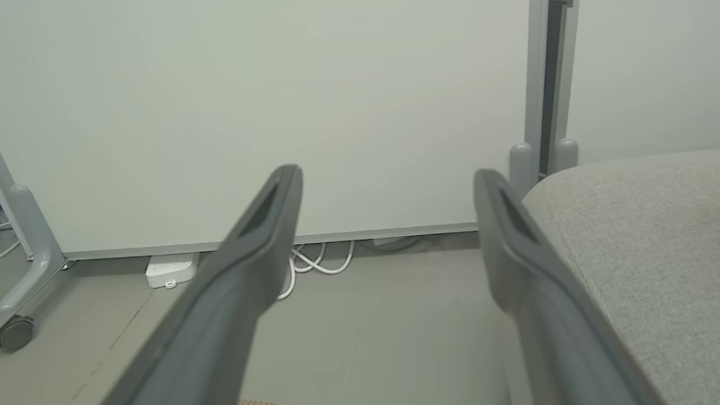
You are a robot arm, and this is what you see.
1. is the camera less than 100 cm away from pixel (x=530, y=2)
Yes or no?
Yes
2. Which sits further from the lens, pixel (x=4, y=314) or the seat at (x=715, y=304)? Answer in a sentence.
Comparing pixel (x=4, y=314) and the seat at (x=715, y=304), the more distant object is pixel (x=4, y=314).
3. Depth to pixel (x=279, y=62), please. Report lengths in centimetres. Answer in a sentence.
Measured from the camera, pixel (x=279, y=62) is 71.4 cm away.
4. What's the depth of pixel (x=119, y=358) in this frame (centimetres)? Answer in a sentence.
The range from the camera to pixel (x=119, y=358) is 79.9 cm.
